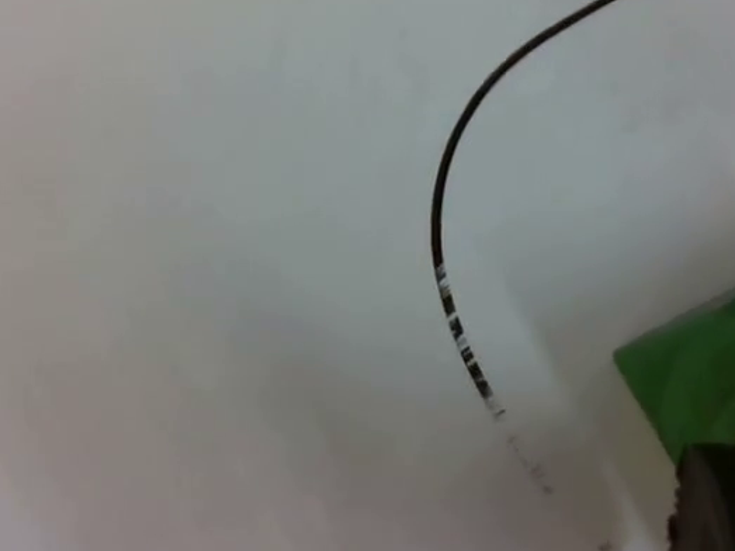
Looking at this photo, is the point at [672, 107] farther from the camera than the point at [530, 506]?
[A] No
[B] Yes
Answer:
[B] Yes
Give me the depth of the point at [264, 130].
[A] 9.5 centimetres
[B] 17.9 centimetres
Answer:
[B] 17.9 centimetres
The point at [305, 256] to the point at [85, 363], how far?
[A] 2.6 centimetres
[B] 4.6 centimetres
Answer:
[B] 4.6 centimetres
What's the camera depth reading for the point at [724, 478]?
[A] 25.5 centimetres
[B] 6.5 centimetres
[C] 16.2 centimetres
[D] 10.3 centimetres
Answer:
[D] 10.3 centimetres
